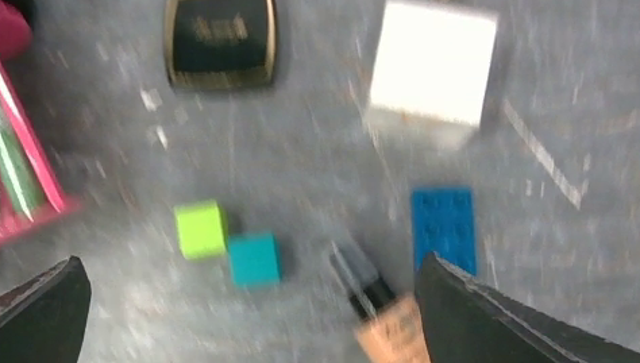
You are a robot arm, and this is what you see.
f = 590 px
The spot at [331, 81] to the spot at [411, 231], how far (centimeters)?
10.0 cm

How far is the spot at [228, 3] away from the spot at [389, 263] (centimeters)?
17.8 cm

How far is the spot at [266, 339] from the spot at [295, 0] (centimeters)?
20.5 cm

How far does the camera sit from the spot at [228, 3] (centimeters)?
34.4 cm

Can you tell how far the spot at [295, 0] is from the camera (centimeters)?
36.5 cm

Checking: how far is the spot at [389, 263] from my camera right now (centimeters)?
33.2 cm

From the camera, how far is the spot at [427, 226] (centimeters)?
32.5 cm

